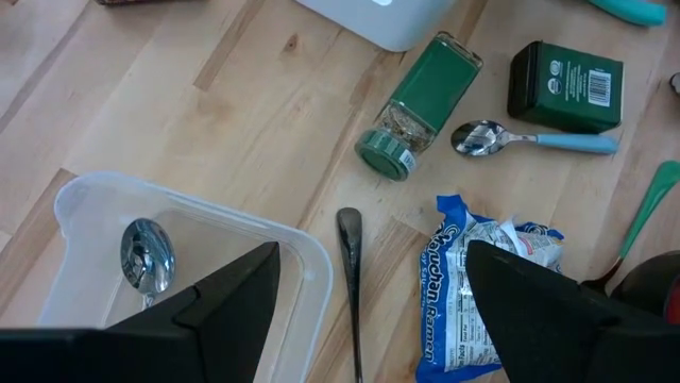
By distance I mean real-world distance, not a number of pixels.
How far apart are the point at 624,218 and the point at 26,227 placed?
1.529 feet

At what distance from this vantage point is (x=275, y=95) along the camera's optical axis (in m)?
0.265

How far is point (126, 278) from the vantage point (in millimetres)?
215

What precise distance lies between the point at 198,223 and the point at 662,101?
0.428 meters

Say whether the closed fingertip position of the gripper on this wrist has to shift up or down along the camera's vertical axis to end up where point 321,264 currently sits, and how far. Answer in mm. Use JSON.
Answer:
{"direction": "down", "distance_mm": 32}

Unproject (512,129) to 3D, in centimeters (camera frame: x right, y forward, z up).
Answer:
(14.5, 29.4, 5.6)

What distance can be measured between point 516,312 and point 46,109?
12.09 inches

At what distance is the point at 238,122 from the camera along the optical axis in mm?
258

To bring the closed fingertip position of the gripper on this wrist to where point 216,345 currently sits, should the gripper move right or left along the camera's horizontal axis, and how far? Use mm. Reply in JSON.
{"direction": "left", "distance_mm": 34}

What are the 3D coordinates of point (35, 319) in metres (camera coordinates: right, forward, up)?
(-0.200, 0.222, -0.081)

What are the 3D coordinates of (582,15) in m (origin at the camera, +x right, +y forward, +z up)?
(0.226, 0.321, 0.169)

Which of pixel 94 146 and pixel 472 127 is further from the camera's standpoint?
pixel 472 127

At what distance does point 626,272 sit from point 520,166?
0.131 metres

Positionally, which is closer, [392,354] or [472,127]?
[392,354]

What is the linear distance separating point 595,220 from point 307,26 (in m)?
0.295

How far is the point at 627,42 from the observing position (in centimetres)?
32.5

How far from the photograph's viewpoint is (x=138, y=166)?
9.57 inches

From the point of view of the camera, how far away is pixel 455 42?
0.249m

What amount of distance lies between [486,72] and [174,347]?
1.032ft

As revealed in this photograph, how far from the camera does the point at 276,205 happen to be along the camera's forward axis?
0.255 metres

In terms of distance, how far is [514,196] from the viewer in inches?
11.27

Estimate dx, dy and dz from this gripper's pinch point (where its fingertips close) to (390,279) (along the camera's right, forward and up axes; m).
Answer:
(0.026, 0.152, -0.045)

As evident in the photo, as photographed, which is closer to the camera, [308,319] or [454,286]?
[454,286]

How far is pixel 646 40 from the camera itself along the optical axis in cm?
32.9

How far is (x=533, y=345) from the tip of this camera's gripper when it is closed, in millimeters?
49
